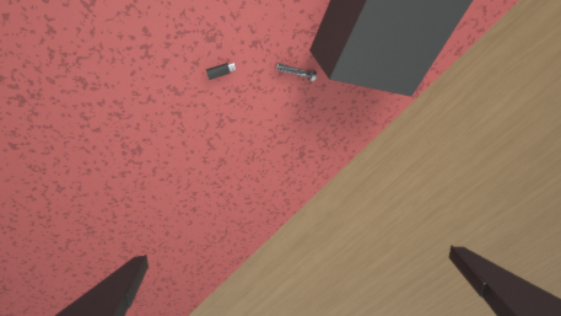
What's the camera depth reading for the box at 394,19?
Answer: 14.6 inches.
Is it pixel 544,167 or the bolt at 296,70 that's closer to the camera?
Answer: The bolt at 296,70.
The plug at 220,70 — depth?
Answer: 16.5 inches.
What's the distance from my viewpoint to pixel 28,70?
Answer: 14.7 inches.
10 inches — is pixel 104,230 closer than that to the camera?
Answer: No.
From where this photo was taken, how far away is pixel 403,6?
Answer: 14.4 inches.
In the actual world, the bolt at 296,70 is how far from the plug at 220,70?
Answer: 3.3 inches.
